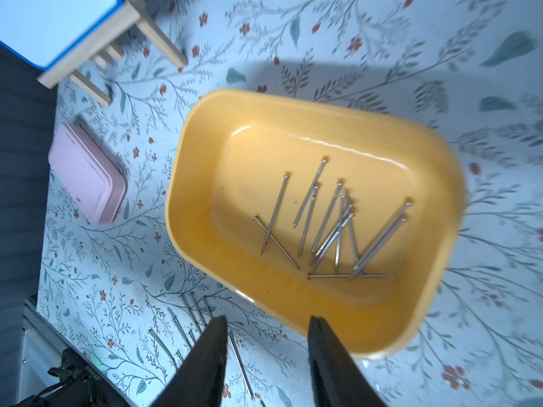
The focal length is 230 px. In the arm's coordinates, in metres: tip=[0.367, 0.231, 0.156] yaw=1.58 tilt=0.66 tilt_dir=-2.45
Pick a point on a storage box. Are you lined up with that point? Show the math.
Storage box: at (198, 166)
Going straight down, the gripper lands at: (337, 257)
Offset right in the picture ≈ -0.143 m
Offset up in the picture ≈ 0.089 m
Picture right, in the arm's axes = (cos(yaw), sin(yaw)) = (cos(1.58), sin(1.58)) = (-0.009, 1.000)
Picture up, in the arm's axes = (-sin(yaw), cos(yaw)) = (-1.000, -0.009)
Move = offset right × picture right + offset up × picture up = -0.143 × (-0.009, 1.000) + 0.089 × (-1.000, -0.009) = (-0.088, -0.144) m
Goal = tip + move = (0.367, 0.231) + (-0.088, -0.144) = (0.279, 0.087) m
Distance to move = √((-0.088)² + (-0.144)²) = 0.169 m
Lined up (within 0.02 m)? 0.169 ≥ 0.02, so no
